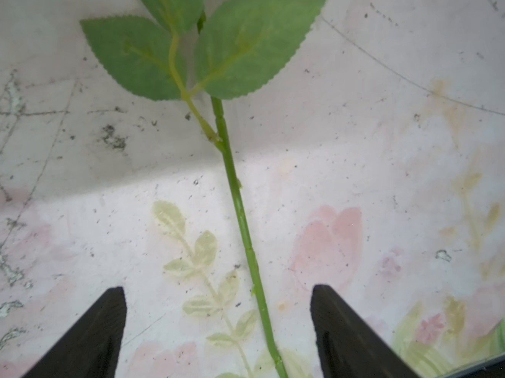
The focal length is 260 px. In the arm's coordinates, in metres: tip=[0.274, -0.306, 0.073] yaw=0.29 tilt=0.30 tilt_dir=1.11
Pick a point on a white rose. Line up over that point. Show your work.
White rose: at (240, 210)
Spot straight below the gripper: (197, 221)
Error right in the image: about 0.026 m
Error up in the image: about 0.005 m
Image right, in the arm's axes = (cos(yaw), sin(yaw)) = (cos(0.29), sin(0.29)) = (0.958, 0.286)
Image up, in the arm's axes = (-sin(yaw), cos(yaw)) = (-0.286, 0.958)
Move = error right * image right + error up * image up = 0.026 * (0.958, 0.286) + 0.005 * (-0.286, 0.958) = (0.023, 0.012) m
New position = tip + move = (0.274, -0.306) + (0.023, 0.012) = (0.297, -0.294) m
Length of the move = sqrt(0.023^2 + 0.012^2) = 0.026 m
Lined up already (within 0.02 m)? 0.026 >= 0.02, so no
